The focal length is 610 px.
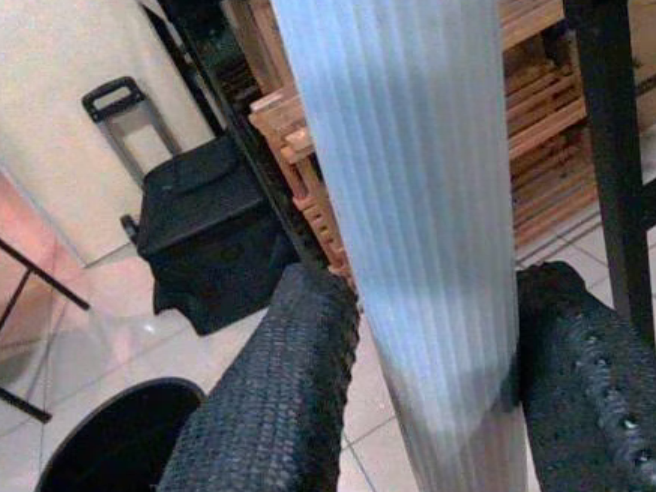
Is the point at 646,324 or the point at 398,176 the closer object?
the point at 398,176

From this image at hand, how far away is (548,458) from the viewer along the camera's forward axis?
0.074 meters

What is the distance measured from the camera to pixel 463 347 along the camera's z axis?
0.259 ft

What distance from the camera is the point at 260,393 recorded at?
0.212ft

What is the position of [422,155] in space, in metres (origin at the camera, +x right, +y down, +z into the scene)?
(0.010, -0.010, 0.064)

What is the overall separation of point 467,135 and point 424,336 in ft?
0.093

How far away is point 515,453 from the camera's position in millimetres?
97

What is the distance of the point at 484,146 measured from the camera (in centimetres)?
6.6

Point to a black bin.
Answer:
(111, 477)

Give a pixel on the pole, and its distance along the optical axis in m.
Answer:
[404,185], 0.066 m

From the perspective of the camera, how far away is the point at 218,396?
0.221ft

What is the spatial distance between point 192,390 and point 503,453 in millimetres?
804

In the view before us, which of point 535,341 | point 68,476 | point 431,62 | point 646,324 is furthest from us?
point 68,476

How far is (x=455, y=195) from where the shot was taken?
0.219 feet

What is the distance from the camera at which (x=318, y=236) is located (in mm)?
1074

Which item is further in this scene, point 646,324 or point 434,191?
point 646,324

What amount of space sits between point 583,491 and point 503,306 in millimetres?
24

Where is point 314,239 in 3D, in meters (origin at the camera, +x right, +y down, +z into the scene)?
(-0.024, -0.013, 1.174)
